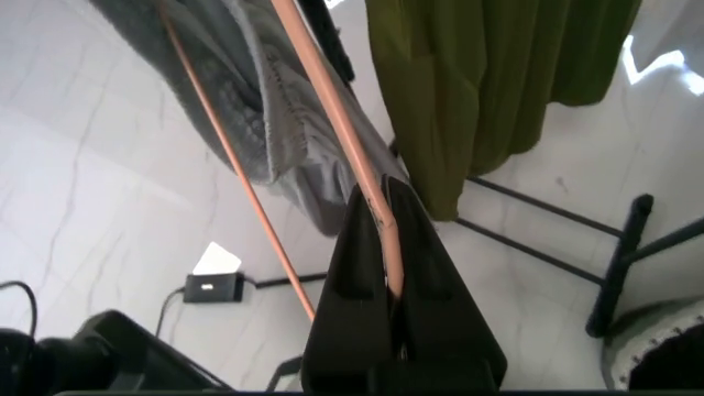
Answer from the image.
Please identify which of the spot at <46, 97> and the spot at <532, 184> is nearest the camera.
Answer: The spot at <532, 184>
depth from camera for the spot at <263, 360>
Report lengths in m. No need to be exact.
Answer: 1.1 m
How far from the camera would you say the spot at <649, 97> is? Report lengths in m. No need to be exact.
Answer: 1.0 m
Is the spot at <164, 175> nearer than 0.7 m to the camera or not? (yes/no)
Answer: No
Judging by depth only, is the spot at <87, 254> nearer to the viewer than the spot at <34, 186>? (yes/no)
Answer: Yes
How much distance lies between the spot at <34, 186> and the spot at <46, 97>, point to point? Report lengths in m. No need to be exact.
Answer: 0.6 m
